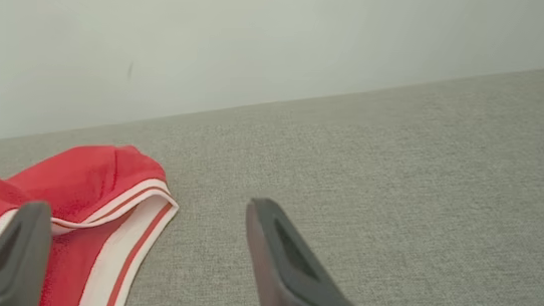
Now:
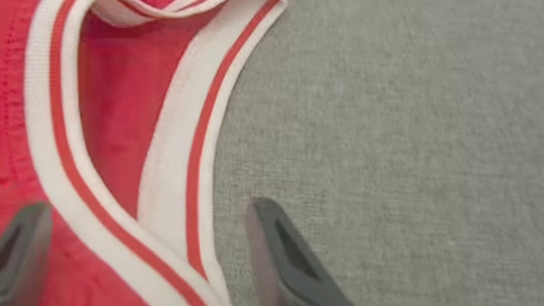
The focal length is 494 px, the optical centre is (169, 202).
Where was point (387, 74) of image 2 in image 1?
[233, 256]
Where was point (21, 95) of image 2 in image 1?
out of view
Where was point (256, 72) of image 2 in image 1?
[143, 261]
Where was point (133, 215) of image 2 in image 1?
out of view
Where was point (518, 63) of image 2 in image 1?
[321, 239]
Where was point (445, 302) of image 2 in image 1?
out of view
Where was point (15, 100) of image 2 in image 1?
out of view
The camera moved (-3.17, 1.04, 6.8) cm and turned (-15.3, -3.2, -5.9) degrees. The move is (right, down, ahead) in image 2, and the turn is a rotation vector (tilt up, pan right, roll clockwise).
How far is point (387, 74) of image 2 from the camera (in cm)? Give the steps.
In image 1: (233, 256)
Lens distortion: small
Without the rotation = (233, 256) rotated by (15.3, 3.2, 5.9) degrees = (263, 131)
Parallax in x = 263 − 387 = -124 px
Pixels from centre = 263 − 169 = 94 px
Depth = (focal length × move right − pixels from centre × move ahead) / parallax = (494 × (-3.17) − 94 × 6.8) / (-124) = (-1565.98 − 639.2) / (-124) = -2205.18 / (-124) = 17.8 cm
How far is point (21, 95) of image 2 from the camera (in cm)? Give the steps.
In image 1: out of view, so can't triangulate
Depth by eye ≈ 14.1 cm
